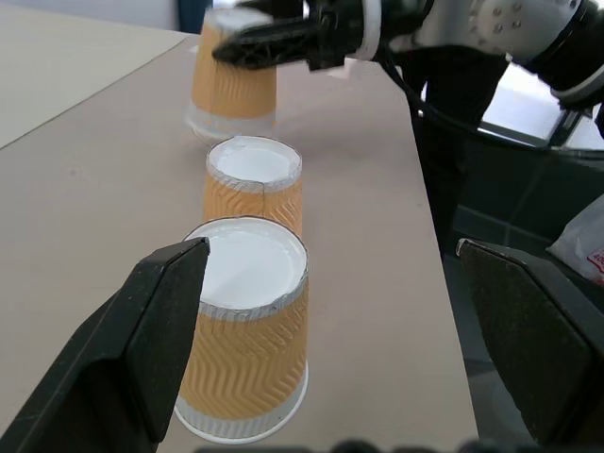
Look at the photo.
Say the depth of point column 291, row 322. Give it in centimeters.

Point column 291, row 322 is at a depth of 14.2cm.

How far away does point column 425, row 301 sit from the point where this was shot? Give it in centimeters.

Looking through the camera, point column 425, row 301 is about 25.2cm away.

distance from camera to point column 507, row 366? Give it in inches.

Measured from the camera, point column 507, row 366 is 3.0in away.

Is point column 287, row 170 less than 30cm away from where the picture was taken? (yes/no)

yes

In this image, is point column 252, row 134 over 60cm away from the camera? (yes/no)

no

